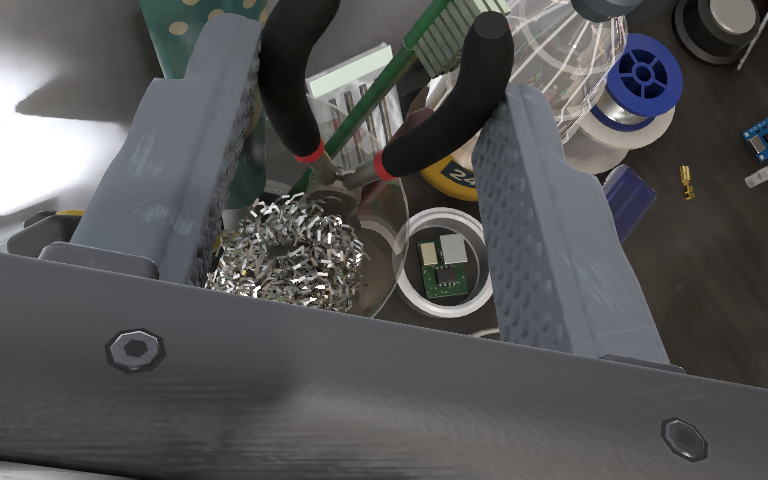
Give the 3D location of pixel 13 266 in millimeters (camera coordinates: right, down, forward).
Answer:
(-32, 2, 62)

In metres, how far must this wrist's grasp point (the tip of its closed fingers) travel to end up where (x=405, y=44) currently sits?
0.025

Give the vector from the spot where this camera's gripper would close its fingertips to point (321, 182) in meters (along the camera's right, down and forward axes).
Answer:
(-0.015, 0.015, 0.041)

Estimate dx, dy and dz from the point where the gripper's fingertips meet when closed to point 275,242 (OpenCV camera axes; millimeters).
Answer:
(-26, 31, 36)

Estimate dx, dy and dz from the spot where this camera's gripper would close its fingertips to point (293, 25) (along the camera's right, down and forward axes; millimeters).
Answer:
(-14, -7, -25)

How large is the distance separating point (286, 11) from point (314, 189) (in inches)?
2.92

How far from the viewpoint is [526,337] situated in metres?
0.108

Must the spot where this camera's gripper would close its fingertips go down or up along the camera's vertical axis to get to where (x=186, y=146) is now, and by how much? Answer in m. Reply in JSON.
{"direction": "down", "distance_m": 0.017}

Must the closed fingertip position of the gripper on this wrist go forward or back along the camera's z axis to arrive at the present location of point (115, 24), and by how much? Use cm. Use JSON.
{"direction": "forward", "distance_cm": 1.9}

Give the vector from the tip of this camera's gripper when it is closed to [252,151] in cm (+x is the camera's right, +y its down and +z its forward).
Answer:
(-3.6, 0.5, 6.0)

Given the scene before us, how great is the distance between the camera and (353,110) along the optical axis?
0.653ft

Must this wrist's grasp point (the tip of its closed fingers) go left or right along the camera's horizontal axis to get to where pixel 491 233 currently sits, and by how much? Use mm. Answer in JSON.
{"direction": "right", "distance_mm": 22}

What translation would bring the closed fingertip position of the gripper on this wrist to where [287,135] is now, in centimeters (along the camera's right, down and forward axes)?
(-2.0, 0.7, 1.3)

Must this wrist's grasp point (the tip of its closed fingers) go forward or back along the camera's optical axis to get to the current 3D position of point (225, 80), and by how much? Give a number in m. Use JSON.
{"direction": "back", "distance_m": 0.030}

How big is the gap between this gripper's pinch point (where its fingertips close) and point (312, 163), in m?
0.036

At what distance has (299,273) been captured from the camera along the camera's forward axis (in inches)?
7.29

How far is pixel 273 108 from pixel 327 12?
35 millimetres

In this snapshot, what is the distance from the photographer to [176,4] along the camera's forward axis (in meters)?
0.150

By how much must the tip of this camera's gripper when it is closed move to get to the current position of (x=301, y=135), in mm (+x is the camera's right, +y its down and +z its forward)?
(-17, 7, 14)
